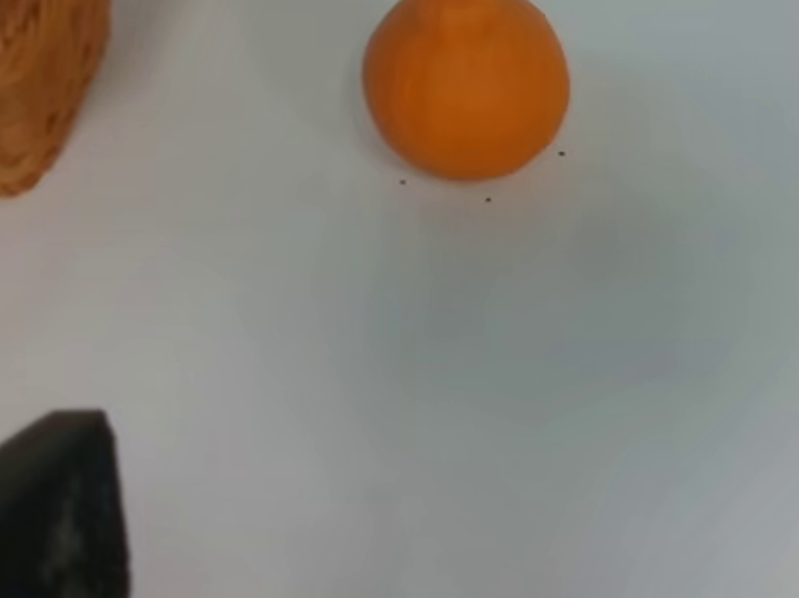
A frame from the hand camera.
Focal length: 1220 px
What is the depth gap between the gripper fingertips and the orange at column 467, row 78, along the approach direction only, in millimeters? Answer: 329mm
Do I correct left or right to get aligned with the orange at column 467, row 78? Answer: left
